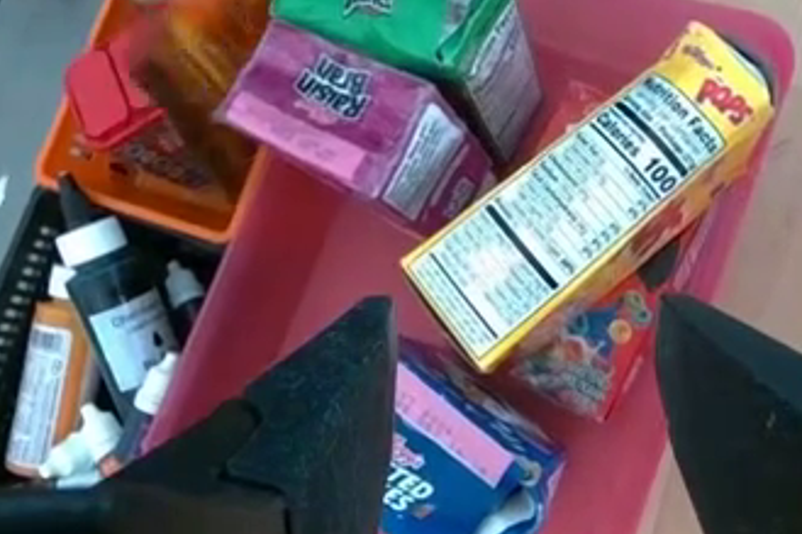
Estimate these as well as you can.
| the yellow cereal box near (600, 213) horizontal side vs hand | right |
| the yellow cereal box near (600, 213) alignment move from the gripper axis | right: 35 mm, down: 33 mm |
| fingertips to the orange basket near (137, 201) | 299 mm |
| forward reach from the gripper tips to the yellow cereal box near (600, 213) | 120 mm |
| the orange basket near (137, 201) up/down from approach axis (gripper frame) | down: 77 mm |
